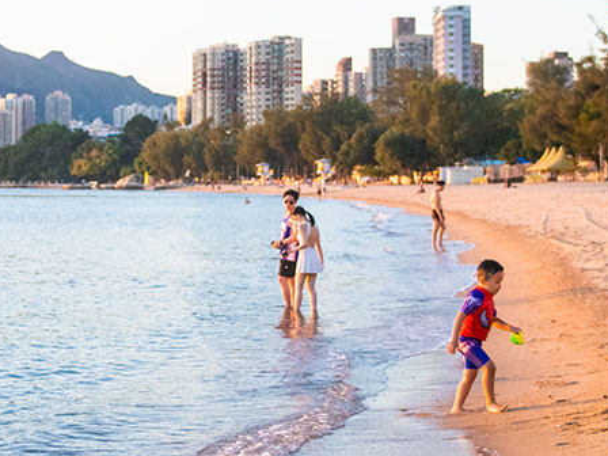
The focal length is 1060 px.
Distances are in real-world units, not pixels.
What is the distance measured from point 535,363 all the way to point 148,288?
484 inches

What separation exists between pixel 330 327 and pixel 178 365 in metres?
3.23

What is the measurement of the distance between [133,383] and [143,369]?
84 cm

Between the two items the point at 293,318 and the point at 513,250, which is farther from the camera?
the point at 513,250

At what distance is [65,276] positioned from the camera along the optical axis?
2552 cm

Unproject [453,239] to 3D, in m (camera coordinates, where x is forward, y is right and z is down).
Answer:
(34.60, 4.83, 0.36)

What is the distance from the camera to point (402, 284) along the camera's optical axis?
20493 mm

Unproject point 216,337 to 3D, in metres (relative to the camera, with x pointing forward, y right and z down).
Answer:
(14.12, -1.17, 1.46)

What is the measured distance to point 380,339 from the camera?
13419 millimetres

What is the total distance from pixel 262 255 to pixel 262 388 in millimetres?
20907

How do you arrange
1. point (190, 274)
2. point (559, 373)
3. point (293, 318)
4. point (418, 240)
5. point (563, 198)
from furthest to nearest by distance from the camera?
point (563, 198) → point (418, 240) → point (190, 274) → point (293, 318) → point (559, 373)

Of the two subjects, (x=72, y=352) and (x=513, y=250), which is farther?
(x=513, y=250)

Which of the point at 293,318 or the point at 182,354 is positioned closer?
the point at 182,354

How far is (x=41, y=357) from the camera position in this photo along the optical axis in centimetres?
1294

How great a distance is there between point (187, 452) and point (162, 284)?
48.1ft

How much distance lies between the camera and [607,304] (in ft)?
45.3

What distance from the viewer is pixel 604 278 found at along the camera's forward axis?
16706 millimetres

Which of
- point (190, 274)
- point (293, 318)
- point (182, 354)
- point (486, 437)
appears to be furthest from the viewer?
point (190, 274)

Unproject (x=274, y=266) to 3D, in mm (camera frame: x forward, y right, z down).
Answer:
(26762, -751, 973)

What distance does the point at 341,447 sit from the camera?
26.0ft

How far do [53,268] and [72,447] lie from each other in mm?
20771

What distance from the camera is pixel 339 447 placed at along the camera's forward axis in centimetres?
794

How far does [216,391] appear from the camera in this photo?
1037cm
